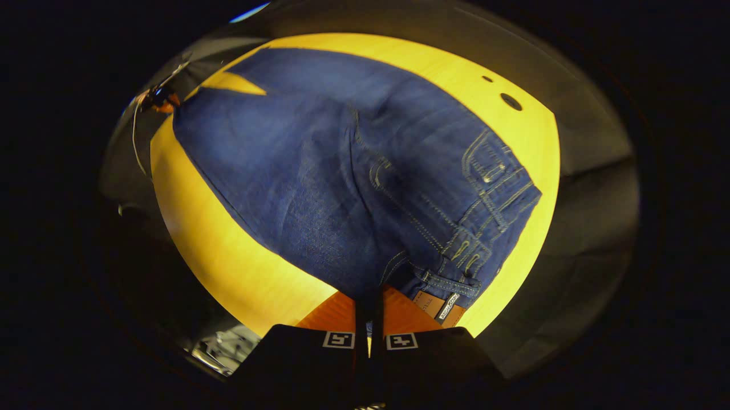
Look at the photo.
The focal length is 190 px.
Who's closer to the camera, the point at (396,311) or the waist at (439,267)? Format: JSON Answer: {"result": "point at (396,311)"}
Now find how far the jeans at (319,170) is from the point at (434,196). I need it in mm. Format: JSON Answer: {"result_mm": 110}
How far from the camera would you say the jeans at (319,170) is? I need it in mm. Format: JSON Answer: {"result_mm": 167}
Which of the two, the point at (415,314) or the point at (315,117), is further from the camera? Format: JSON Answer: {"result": "point at (315,117)"}
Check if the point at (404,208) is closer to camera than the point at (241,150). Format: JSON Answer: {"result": true}
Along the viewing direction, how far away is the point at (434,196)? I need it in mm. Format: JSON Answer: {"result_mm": 154}
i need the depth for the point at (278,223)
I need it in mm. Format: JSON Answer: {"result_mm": 167}
